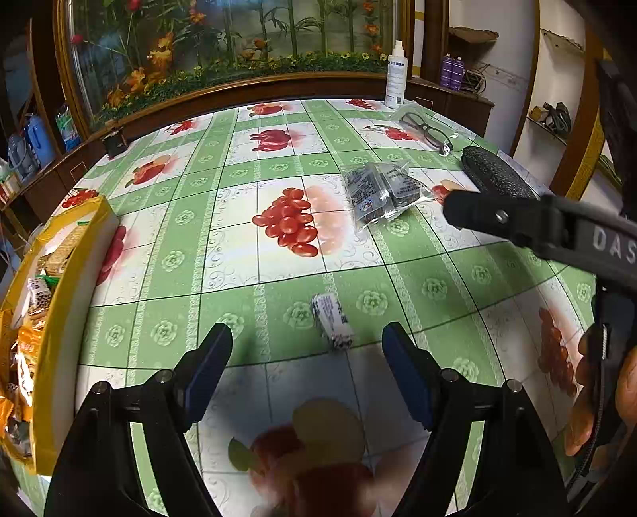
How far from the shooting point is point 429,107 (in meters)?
1.048

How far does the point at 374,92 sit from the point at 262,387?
137.3cm

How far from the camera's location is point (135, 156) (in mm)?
377

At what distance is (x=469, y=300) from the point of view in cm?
15.6

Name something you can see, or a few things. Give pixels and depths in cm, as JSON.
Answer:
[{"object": "small white wrapped snack", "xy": [331, 320], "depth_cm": 13.1}]

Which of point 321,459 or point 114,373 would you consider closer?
point 321,459

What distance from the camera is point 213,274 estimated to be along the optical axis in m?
0.182

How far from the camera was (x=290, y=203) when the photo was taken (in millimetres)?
232

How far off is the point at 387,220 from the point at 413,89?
1.322 meters

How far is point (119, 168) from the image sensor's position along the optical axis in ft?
1.162

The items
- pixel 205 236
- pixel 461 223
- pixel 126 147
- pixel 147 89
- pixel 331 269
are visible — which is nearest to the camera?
pixel 461 223

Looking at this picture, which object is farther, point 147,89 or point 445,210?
point 147,89

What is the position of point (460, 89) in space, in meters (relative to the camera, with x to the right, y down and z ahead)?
(0.874, -0.971, 0.927)

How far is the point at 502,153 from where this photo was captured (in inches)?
9.90

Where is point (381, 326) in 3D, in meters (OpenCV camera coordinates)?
(0.048, 0.042, 0.150)

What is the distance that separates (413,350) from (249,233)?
0.162m

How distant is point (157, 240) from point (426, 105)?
4.738 feet

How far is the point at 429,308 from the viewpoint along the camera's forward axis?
15.5cm
